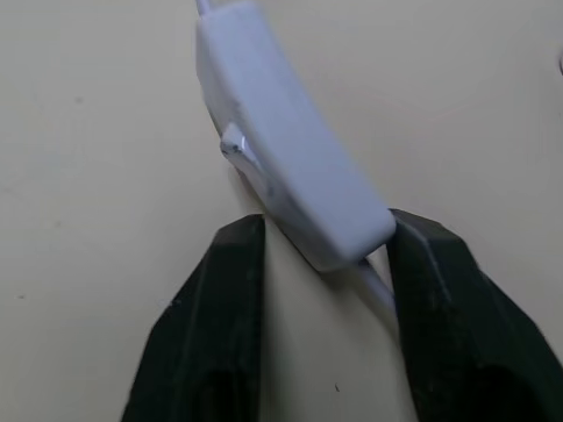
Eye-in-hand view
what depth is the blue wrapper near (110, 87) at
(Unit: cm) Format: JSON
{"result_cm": null}

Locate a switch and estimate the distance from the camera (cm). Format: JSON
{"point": [284, 135], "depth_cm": 8.7}

